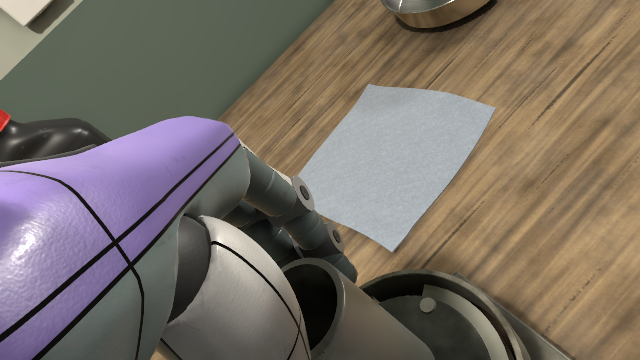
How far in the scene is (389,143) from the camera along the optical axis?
1.436ft

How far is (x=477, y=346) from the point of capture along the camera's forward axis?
0.697ft

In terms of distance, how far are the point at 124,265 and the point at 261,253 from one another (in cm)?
3.5

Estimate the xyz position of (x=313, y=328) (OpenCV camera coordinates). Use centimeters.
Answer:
(-0.3, 6.5, 19.7)

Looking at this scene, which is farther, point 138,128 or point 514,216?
point 138,128

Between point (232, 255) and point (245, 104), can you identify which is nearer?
point (232, 255)

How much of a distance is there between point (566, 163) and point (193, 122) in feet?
0.97

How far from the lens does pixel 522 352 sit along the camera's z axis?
0.655ft

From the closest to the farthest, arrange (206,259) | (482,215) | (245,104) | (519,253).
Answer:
(206,259) < (519,253) < (482,215) < (245,104)

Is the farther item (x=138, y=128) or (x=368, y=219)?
(x=138, y=128)

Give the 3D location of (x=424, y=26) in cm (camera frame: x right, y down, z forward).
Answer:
(11.4, -16.7, 49.0)

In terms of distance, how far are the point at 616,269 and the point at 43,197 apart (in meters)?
0.31

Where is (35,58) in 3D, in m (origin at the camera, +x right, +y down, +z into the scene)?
(-0.326, -0.139, 0.516)

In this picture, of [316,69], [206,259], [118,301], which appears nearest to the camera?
[118,301]

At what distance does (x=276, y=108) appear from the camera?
23.10 inches

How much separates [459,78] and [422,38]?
0.09m

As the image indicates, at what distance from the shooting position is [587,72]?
36.4 centimetres

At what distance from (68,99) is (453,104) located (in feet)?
1.48

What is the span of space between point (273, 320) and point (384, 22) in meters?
0.53

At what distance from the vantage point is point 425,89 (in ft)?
1.49

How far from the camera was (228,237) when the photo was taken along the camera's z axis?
0.09 metres

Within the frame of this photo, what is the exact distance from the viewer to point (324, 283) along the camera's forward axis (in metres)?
0.18

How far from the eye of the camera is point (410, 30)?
52.6cm
